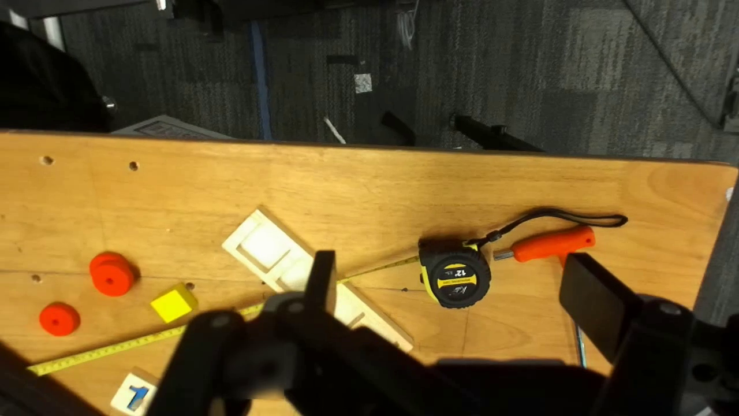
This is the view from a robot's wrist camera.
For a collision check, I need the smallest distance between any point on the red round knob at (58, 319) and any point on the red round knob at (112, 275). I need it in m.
0.058 metres
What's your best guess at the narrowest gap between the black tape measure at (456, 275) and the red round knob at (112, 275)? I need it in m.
0.281 metres
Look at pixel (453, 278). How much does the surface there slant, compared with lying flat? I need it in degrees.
11 degrees
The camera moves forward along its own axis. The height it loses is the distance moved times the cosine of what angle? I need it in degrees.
19 degrees
